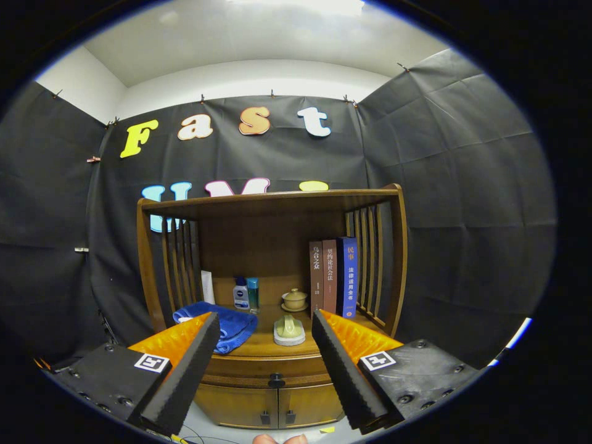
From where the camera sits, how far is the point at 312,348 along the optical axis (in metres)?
0.372

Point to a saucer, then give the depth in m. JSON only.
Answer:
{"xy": [294, 308], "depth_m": 0.580}

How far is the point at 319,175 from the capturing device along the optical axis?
1064 mm

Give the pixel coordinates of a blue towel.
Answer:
[222, 324]

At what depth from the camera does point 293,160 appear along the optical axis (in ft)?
3.433

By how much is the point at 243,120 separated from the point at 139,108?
2.981 ft

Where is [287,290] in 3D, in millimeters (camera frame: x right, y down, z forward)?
(-24, 275, 670)

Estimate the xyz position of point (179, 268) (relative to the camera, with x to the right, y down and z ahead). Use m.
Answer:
(-0.321, 0.148, 0.479)

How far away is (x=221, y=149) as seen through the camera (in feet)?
3.229

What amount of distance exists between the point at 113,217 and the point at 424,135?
1.786 m

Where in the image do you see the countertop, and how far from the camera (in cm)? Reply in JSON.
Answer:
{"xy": [262, 345], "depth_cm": 38.4}

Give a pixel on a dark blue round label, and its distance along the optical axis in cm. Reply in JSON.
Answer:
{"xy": [240, 295], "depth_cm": 60.5}

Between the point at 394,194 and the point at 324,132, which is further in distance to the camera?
the point at 324,132

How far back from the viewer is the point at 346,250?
20.65 inches

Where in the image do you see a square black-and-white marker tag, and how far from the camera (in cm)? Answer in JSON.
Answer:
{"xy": [152, 362], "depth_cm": 4.7}

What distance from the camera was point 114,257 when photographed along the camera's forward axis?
80.6 cm

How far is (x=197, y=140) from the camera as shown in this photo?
0.965m

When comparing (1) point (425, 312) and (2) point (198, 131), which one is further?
(2) point (198, 131)

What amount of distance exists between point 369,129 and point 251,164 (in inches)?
31.52

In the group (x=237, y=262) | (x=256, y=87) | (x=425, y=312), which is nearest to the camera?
(x=237, y=262)

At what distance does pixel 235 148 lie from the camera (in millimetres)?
999

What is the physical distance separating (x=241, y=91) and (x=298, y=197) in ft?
4.066

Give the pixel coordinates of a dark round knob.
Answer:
(275, 382)
